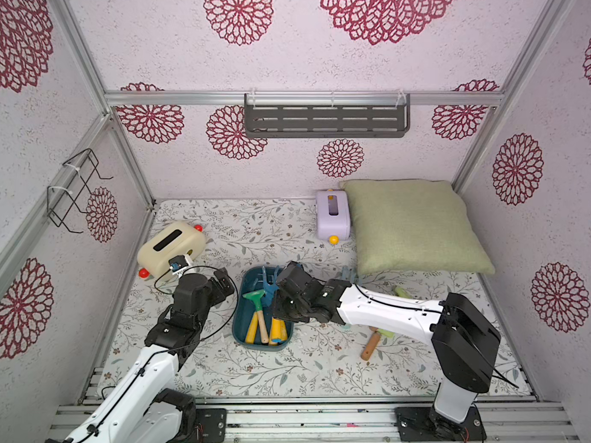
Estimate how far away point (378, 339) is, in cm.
88.6
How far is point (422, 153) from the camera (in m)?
1.143
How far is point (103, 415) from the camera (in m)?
0.449
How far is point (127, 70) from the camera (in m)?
0.903
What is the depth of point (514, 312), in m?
0.951
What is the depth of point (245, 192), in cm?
126.3
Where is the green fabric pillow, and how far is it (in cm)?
(399, 227), 98.5 cm
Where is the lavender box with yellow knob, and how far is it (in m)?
(333, 216), 1.062 m
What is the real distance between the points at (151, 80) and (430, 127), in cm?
88.6
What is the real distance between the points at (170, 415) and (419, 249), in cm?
77.2
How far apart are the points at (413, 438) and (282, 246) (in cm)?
64.1
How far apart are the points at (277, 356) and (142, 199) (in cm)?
79.9
